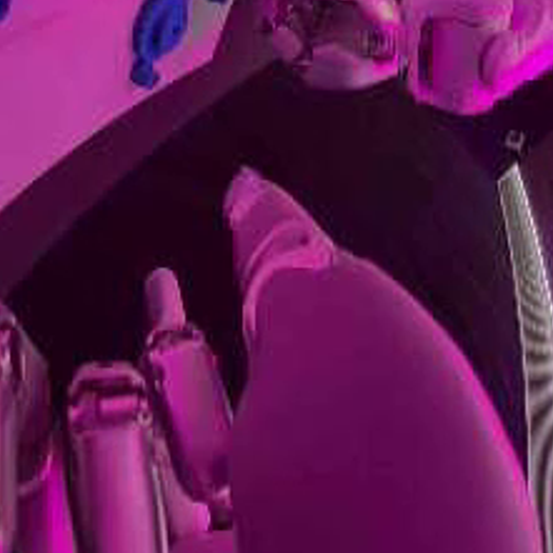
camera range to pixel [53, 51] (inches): 6.6
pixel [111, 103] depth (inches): 10.6
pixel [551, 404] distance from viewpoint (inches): 46.4
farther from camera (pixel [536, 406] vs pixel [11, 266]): pixel [536, 406]
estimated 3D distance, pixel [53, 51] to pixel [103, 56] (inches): 2.2
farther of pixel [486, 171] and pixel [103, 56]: pixel [486, 171]
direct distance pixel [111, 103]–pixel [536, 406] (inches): 69.3
